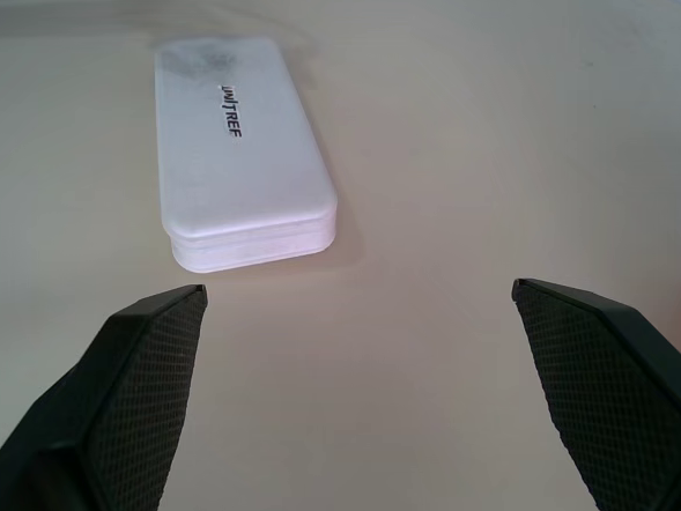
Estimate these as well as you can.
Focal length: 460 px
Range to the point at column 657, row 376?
About 6.2 cm.
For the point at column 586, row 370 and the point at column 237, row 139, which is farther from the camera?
The point at column 237, row 139.
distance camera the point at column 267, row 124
About 21.9 cm.
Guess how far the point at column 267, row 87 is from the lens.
About 23.6 cm.
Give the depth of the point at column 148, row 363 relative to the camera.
About 7.0 cm.
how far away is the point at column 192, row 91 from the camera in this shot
About 22.8 cm.
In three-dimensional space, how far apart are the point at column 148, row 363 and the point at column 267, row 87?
About 19.7 cm.
